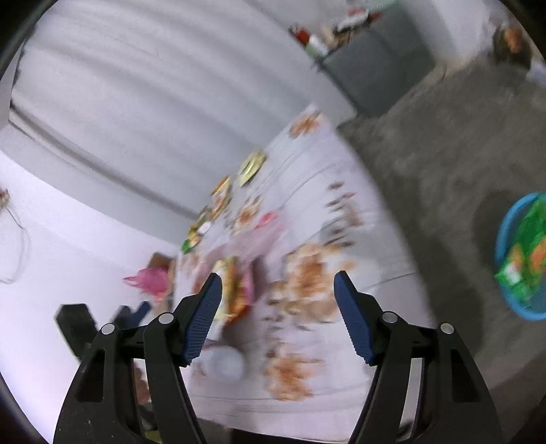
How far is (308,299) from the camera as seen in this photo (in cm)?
19.9

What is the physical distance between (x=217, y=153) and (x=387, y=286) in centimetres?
111.1

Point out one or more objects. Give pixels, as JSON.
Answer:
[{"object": "shiny green snack bag", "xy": [527, 249]}, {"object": "round blue plastic bin", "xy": [505, 246]}]

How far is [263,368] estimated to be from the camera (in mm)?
202

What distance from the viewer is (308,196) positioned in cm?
26.7

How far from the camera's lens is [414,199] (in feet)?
1.918

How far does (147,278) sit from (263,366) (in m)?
1.391

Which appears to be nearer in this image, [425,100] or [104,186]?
[425,100]

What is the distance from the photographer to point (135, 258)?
4.364 ft

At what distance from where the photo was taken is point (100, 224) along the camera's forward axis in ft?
3.409

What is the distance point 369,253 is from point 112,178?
1.526 meters

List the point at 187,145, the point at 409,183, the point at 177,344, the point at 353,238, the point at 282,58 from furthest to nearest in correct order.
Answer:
the point at 187,145 > the point at 282,58 > the point at 409,183 > the point at 353,238 > the point at 177,344

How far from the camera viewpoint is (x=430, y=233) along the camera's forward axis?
1.662 feet

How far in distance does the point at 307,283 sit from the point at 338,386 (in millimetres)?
109

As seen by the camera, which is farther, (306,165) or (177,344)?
(306,165)

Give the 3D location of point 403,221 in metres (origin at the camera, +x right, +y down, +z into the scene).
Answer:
(0.402, -0.011, 0.595)

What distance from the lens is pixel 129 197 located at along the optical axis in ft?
3.880

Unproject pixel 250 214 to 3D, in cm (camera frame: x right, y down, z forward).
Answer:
(-5.2, -1.8, 38.0)
